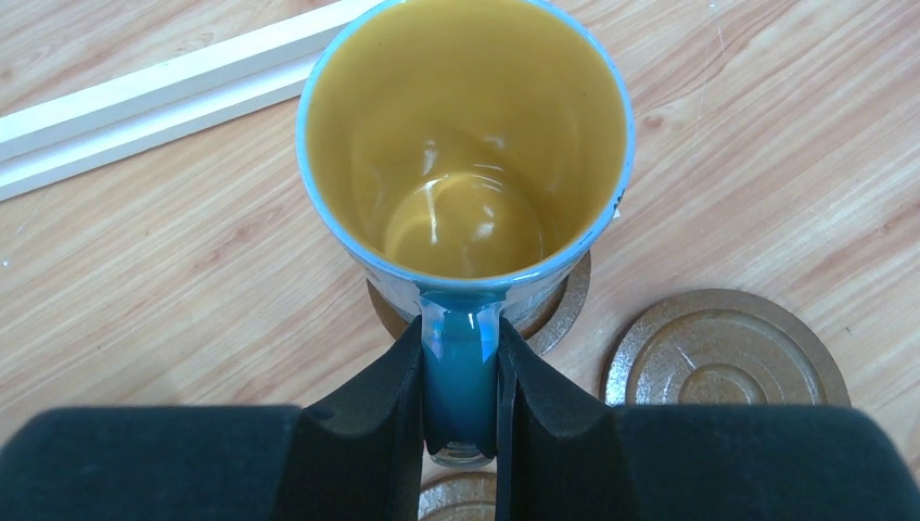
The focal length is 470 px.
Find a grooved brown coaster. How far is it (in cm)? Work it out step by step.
Pixel: (717, 347)
Endpoints: (619, 347), (825, 348)
Size in the image = √((825 - 619)² + (348 - 347)²) = 206 px
Real size ≈ 9.4 cm
Distance = focal length × real size / size in the image = 470 × 9.4 / 206 = 21.4 cm
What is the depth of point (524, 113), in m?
0.150
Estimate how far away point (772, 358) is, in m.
0.215
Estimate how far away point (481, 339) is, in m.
0.114
